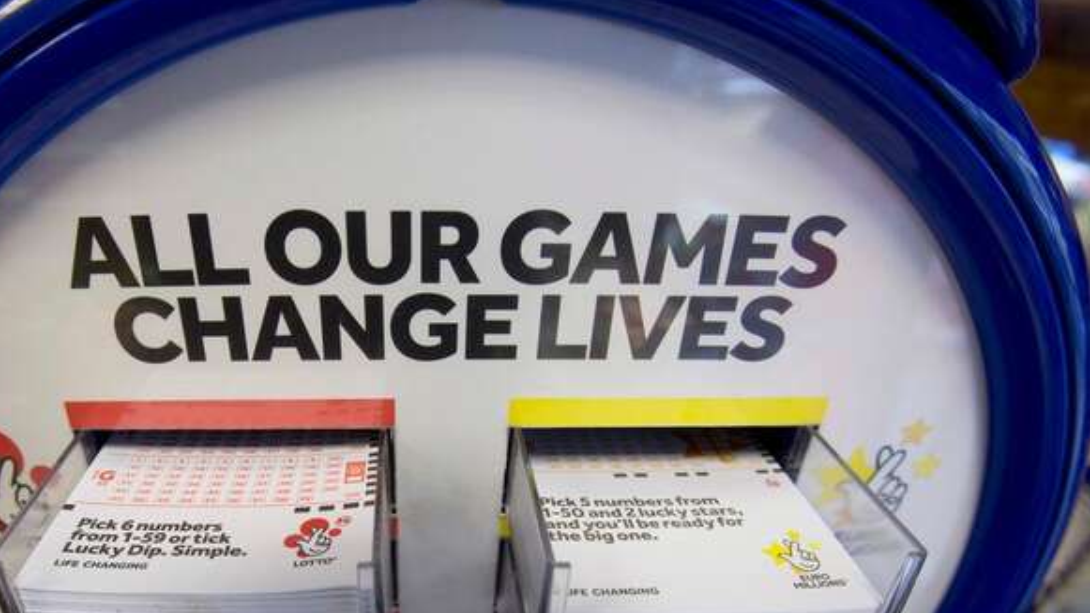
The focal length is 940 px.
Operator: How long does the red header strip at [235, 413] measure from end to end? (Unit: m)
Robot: Roughly 0.088 m.
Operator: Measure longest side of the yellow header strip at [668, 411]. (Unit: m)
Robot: Roughly 0.086 m.
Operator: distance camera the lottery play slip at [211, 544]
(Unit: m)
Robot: Roughly 0.230 m.
